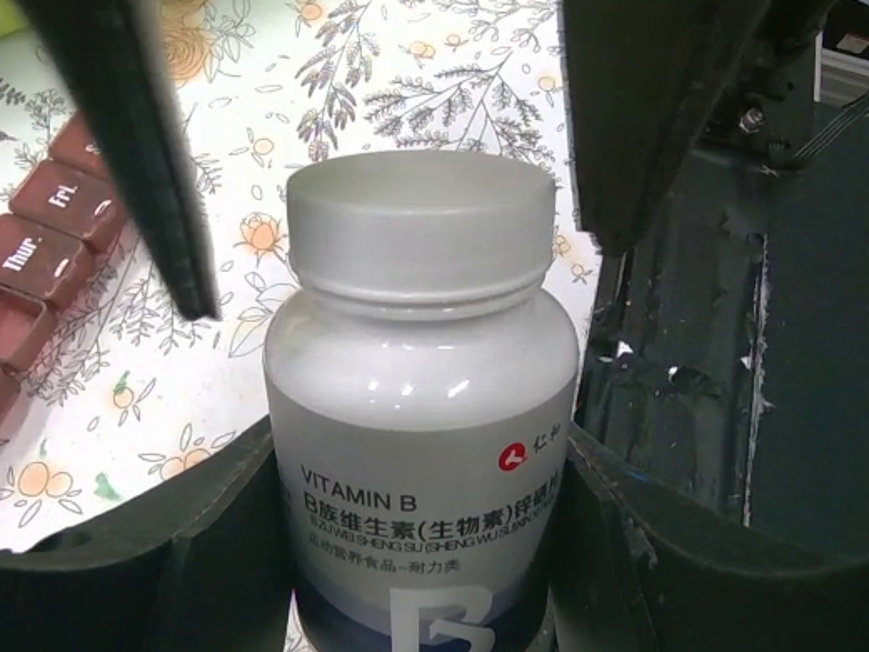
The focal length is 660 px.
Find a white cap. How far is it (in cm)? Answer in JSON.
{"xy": [392, 227], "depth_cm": 8.0}
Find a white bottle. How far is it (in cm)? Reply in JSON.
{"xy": [421, 356], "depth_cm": 8.8}
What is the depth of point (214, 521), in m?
0.08
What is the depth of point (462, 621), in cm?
10.2
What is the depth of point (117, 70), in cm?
6.0
